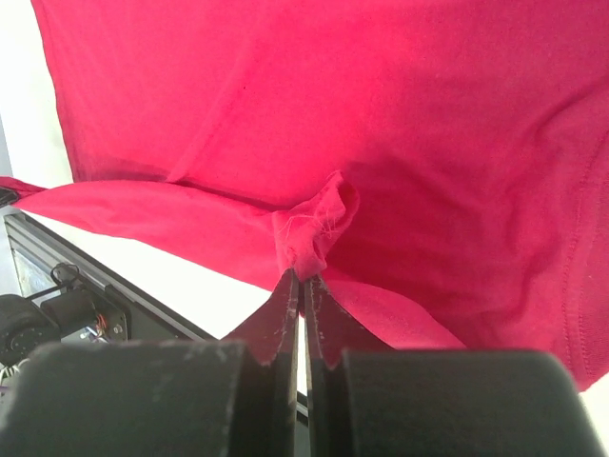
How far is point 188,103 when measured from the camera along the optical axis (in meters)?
0.348

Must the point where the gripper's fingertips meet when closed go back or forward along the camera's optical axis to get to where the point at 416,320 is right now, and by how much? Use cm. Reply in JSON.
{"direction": "forward", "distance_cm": 10.3}

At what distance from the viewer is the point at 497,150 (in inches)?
8.47

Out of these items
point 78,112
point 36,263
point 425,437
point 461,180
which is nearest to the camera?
point 425,437

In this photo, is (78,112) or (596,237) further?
(78,112)

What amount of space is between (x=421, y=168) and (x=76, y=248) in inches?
22.14

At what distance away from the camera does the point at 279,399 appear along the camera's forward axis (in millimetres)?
51

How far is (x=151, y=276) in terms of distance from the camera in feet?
1.581

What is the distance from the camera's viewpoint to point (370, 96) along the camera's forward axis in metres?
0.251

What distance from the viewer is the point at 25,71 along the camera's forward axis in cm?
51.1

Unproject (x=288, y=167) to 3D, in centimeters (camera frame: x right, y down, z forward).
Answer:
(-1.4, -5.5, 30.6)

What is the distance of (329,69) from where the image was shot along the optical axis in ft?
0.858

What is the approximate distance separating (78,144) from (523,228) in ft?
1.696

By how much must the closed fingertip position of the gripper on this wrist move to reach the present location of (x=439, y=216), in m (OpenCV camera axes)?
(0.091, -0.029, 0.098)

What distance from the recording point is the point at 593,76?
18.1 centimetres

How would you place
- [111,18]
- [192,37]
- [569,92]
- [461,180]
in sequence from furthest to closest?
1. [111,18]
2. [192,37]
3. [461,180]
4. [569,92]

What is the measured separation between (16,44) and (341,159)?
516 millimetres

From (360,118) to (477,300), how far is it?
0.482 feet

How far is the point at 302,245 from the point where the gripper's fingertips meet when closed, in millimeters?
18

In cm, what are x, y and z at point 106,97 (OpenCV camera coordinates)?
(-22.7, -15.5, 41.9)

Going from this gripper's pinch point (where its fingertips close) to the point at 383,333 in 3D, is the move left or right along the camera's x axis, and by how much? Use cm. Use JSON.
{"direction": "right", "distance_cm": 5.3}

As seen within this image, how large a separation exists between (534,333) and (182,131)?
339mm

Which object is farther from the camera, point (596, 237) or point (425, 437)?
point (596, 237)

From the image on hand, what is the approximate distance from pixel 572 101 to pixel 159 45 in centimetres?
33.6

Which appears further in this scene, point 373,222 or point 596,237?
point 373,222

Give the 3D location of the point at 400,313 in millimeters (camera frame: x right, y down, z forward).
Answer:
(64, 54, 252)

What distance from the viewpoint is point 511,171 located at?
0.702ft
